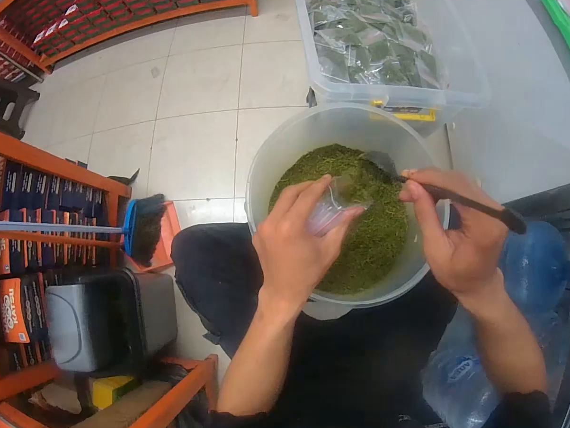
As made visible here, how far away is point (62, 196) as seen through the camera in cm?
77.4

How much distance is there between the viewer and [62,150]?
1.253 meters

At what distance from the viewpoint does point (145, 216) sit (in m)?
1.093

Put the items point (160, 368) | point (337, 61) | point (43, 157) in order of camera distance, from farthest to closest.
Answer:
point (160, 368), point (43, 157), point (337, 61)

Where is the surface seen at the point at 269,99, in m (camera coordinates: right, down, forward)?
(-0.061, -0.502, 1.198)

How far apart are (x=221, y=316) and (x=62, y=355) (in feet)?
1.817

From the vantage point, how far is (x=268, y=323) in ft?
1.009

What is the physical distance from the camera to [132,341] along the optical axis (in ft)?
2.604

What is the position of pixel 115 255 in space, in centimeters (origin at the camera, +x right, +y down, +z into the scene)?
(-66.5, 14.6, 99.6)

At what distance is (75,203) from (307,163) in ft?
2.712

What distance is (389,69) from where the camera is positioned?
55.6cm

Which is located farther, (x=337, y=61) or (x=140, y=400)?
(x=140, y=400)

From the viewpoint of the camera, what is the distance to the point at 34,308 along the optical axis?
1.730ft

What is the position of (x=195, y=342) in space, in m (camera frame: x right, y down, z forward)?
(-0.340, 0.479, 0.986)

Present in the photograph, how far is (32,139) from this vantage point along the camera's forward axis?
131.0 centimetres

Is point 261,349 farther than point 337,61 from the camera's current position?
No

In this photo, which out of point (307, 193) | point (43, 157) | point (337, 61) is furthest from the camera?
point (43, 157)

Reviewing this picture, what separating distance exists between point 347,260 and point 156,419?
1.785 ft

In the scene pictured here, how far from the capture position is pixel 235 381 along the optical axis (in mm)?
308

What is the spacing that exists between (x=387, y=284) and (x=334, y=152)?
0.844ft

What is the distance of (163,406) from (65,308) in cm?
39.0

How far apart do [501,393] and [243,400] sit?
340mm

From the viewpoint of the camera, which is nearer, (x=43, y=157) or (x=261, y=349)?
(x=261, y=349)
